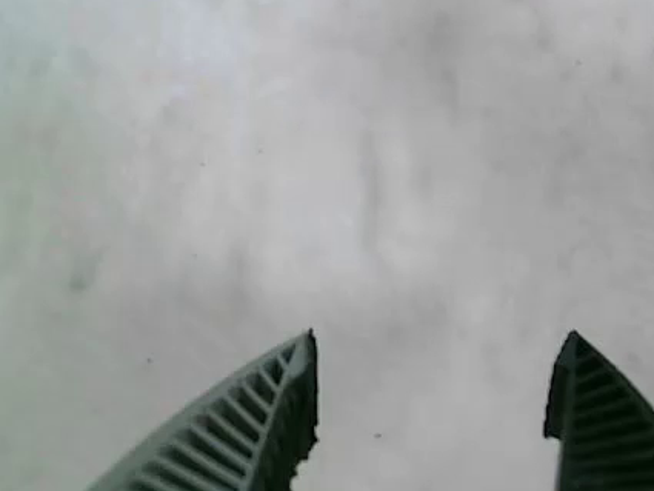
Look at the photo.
Question: How far from the surface at (x=463, y=168) is the surface at (x=140, y=479) (centimeters)? Number only.
Answer: 10.4

Question: Which is the more faraway one, the surface at (x=619, y=477) or the surface at (x=463, y=168)?
Answer: surface at (x=463, y=168)

Question: how far is it the surface at (x=88, y=464) to the surface at (x=359, y=293)
[centimeters] Number only.
Answer: 7.6

